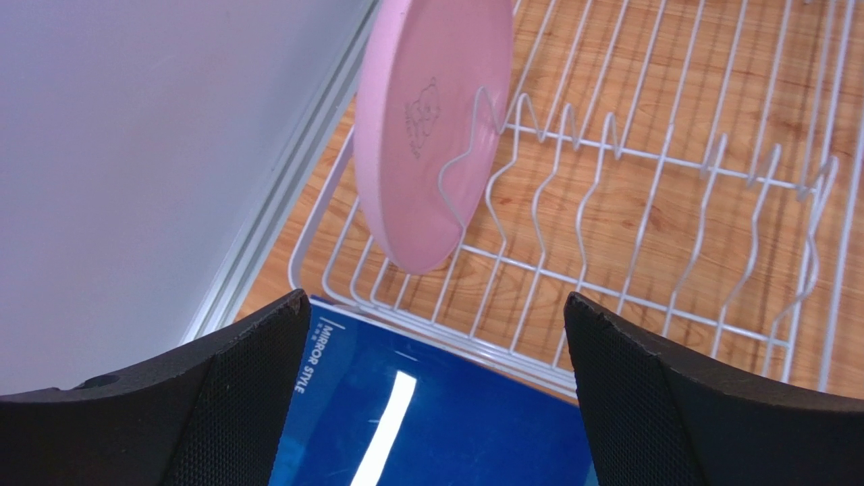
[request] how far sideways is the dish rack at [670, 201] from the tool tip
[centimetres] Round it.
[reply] right: 18 centimetres
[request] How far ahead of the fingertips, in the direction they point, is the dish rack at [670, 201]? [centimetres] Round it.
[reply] 16 centimetres
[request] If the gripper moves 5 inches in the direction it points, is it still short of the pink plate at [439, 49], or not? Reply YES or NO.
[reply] YES
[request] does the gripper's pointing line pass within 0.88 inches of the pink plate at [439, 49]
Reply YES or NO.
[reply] YES
